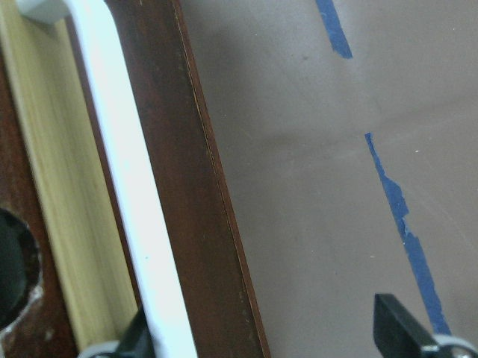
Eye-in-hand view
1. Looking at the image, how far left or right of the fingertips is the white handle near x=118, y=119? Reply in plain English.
The side-to-side move that centers the gripper on the white handle near x=118, y=119 is 0.049 m to the left.
